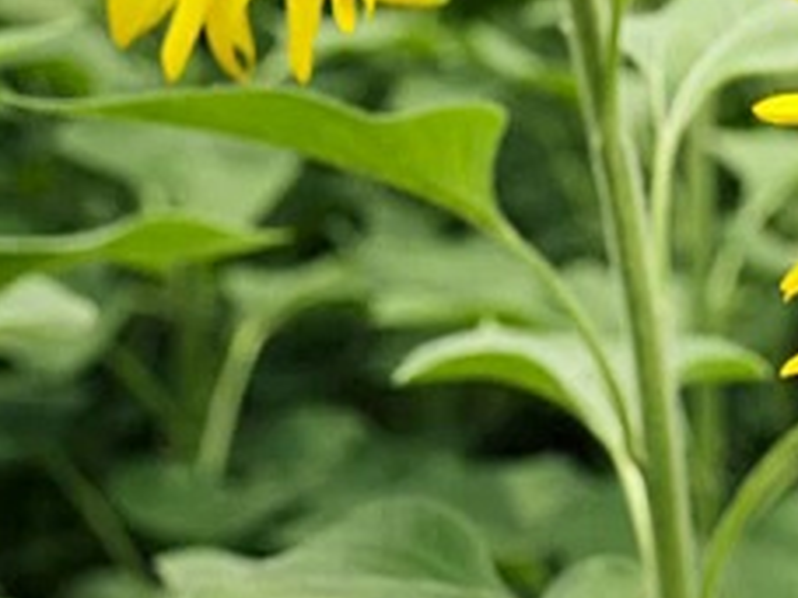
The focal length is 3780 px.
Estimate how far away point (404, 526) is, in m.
1.019
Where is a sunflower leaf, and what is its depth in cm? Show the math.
Position in the image: (337, 138)
Endpoints: (22, 99), (491, 166)
Apparent size = sqrt((491 - 22)^2 + (166 - 99)^2) = 474 px
True size: about 12.4 cm
Depth = focal length * true size / apparent size = 3780 * 12.4 / 474 = 98.9 cm
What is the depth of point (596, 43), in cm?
98.3
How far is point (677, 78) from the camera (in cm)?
108.2
